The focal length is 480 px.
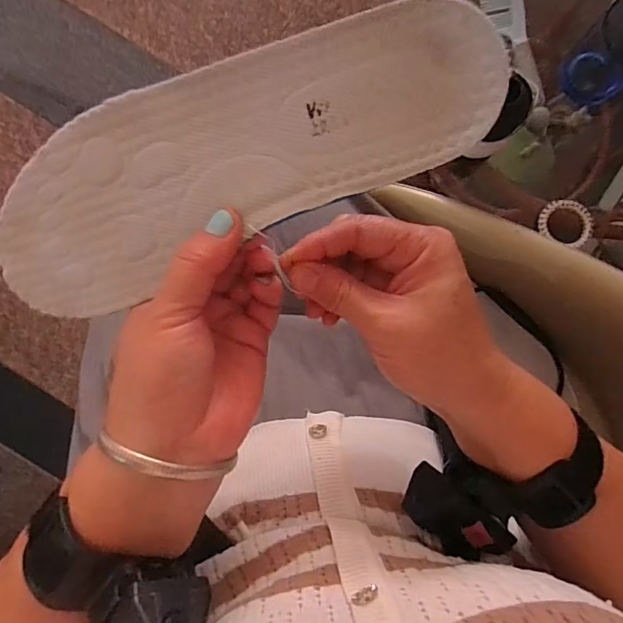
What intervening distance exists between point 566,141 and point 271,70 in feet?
2.677

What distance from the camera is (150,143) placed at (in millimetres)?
213

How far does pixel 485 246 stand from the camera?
47.9 centimetres

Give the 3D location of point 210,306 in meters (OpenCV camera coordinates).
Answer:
(-0.051, -0.003, 0.242)

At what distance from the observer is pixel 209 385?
208mm

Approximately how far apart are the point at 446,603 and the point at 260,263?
168 mm

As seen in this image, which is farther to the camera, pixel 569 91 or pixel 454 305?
pixel 569 91

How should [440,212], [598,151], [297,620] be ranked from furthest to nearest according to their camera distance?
1. [598,151]
2. [440,212]
3. [297,620]

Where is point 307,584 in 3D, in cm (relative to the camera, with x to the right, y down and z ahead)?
(-0.2, 12.7, 22.3)

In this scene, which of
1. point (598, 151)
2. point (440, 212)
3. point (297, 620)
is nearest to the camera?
point (297, 620)

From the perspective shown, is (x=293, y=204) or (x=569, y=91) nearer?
(x=293, y=204)

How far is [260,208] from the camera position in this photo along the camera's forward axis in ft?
0.697

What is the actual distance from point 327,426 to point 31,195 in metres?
0.216

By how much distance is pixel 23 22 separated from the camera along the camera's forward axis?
3.346ft

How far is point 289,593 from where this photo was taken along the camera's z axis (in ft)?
0.717

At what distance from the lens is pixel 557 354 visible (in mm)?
538

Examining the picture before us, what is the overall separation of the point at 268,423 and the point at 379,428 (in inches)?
2.98

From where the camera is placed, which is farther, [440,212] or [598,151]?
[598,151]

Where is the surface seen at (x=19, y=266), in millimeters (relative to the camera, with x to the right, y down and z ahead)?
(-150, -23, 245)

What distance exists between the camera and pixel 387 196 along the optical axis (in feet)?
1.655

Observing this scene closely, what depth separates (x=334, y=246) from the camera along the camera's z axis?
0.756 ft

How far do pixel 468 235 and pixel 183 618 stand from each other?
1.353ft

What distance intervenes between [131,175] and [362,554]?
21.0cm
